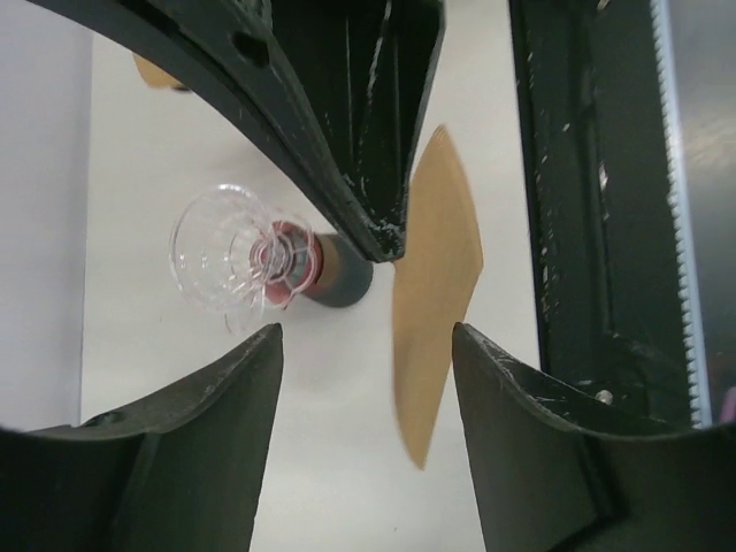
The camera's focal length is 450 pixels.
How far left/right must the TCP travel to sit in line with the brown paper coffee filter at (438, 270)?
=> Right by 26 millimeters
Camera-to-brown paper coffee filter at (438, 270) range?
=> 164 millimeters
